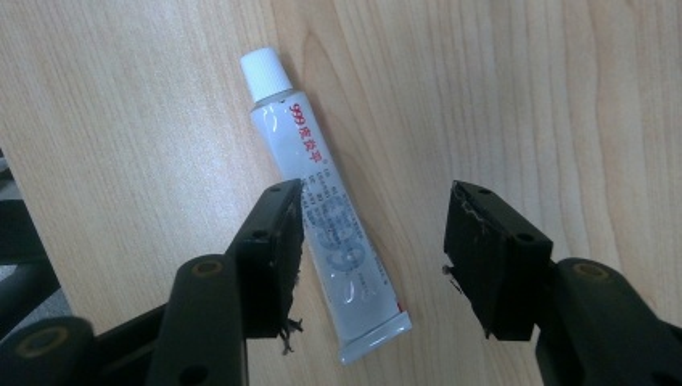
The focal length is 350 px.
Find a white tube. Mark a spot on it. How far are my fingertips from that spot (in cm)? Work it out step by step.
Where the fingertips would meet: pixel (368, 213), depth: about 11.2 cm
White tube: pixel (322, 200), depth: about 12.9 cm
Ahead = object depth - fingertip depth = 12.9 - 11.2 = 1.7 cm
Right of the fingertips: about -1.5 cm
Down from the fingertips: about -0.4 cm
Total distance = sqrt(ahead^2 + right^2 + down^2) = sqrt(1.7^2 + (-1.5)^2 + (-0.4)^2) = 2.3 cm
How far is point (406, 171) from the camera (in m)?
0.147
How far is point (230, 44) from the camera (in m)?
0.134
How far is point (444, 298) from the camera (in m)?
0.158
